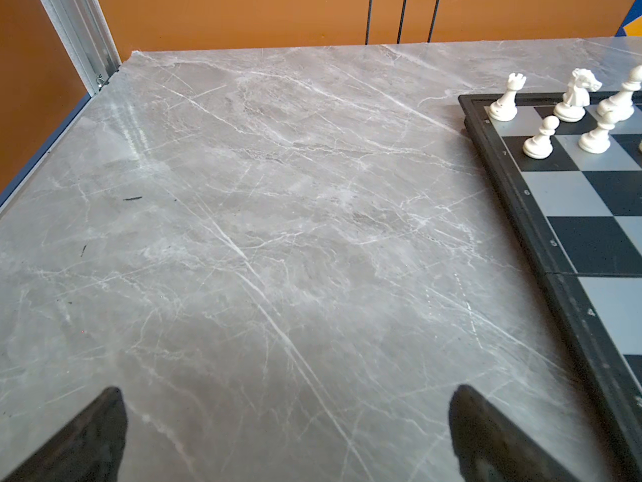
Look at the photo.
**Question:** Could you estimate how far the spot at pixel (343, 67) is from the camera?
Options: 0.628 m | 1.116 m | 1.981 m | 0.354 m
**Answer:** 0.354 m

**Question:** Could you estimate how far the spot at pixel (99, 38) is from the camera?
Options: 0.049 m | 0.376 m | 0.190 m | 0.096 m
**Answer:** 0.376 m

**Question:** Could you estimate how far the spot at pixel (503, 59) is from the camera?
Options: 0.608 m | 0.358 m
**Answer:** 0.358 m

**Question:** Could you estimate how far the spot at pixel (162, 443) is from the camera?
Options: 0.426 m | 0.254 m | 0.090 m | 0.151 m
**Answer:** 0.151 m

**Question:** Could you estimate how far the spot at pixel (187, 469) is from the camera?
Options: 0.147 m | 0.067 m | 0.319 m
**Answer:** 0.147 m

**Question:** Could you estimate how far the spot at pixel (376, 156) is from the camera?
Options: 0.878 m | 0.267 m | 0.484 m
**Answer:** 0.267 m

